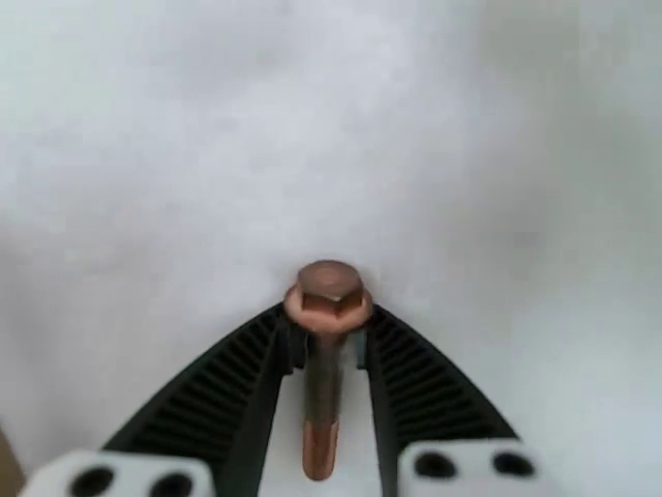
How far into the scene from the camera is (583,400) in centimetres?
15.1

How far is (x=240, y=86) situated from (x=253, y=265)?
4.5 cm

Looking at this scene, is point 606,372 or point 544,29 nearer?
point 544,29

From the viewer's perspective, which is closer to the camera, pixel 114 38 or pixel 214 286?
pixel 114 38

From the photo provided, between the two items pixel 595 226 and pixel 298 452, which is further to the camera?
pixel 298 452

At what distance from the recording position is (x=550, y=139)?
11.5 cm

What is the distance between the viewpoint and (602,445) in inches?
6.37

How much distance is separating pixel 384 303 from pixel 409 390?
0.038 meters

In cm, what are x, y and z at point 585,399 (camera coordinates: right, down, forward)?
(8.2, 4.8, 15.1)

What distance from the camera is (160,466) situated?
0.072 m

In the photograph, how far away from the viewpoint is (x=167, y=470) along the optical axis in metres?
0.071

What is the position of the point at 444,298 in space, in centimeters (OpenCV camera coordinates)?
(3.2, 1.4, 13.1)

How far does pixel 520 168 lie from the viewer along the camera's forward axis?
117 millimetres

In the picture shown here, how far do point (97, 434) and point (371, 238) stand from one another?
0.101 meters

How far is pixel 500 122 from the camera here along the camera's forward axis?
0.112 m

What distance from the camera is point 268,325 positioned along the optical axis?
0.123 metres

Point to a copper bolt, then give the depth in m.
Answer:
[329, 298], 0.115 m

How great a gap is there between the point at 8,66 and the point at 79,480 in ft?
0.263
